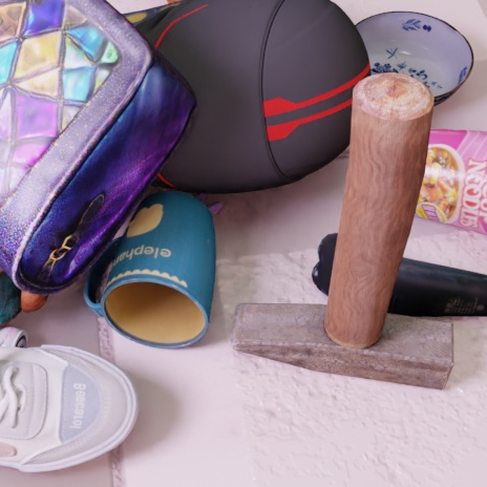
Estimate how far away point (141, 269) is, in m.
0.72
